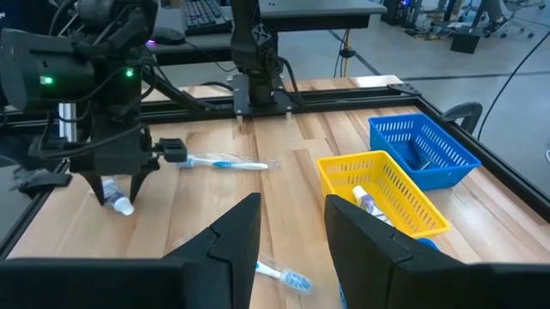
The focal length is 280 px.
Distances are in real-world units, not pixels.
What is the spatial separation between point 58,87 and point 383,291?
325 millimetres

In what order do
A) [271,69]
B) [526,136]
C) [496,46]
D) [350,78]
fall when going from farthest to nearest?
1. [496,46]
2. [526,136]
3. [350,78]
4. [271,69]

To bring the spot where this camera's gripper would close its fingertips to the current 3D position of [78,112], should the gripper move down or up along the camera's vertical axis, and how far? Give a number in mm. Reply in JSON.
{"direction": "up", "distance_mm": 68}

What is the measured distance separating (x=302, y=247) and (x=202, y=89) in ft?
1.683

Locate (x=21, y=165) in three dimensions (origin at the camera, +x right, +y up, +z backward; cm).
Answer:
(-45.7, -1.6, -50.4)

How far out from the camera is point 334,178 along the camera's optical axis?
42.6 centimetres

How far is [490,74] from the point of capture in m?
2.961

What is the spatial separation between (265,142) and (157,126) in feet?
0.775

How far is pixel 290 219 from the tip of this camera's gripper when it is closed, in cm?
29.3

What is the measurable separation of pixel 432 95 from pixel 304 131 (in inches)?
99.82

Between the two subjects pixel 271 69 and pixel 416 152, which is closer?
pixel 416 152

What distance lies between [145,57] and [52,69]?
0.103 metres

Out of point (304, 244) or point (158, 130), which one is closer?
point (304, 244)

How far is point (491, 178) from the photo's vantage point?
456 mm

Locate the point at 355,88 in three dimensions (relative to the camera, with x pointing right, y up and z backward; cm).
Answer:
(20.6, 16.8, -69.2)

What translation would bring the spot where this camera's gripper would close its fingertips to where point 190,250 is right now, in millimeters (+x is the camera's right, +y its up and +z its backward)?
(-29, -2, 47)

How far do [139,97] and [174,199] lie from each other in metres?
0.164

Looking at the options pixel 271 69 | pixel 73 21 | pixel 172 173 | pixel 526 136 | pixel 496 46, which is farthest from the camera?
pixel 496 46

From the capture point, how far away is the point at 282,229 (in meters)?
0.380

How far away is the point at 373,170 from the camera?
17.00 inches

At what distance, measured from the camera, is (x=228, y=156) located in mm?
501

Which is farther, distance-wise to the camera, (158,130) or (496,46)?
(496,46)

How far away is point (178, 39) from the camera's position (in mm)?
834

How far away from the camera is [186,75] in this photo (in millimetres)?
868

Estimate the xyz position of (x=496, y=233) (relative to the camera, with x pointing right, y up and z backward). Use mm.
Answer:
(302, -104, -372)

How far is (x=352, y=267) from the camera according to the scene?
79 millimetres

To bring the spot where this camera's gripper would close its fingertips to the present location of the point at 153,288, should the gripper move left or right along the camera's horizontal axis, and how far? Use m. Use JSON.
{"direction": "left", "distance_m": 0.025}
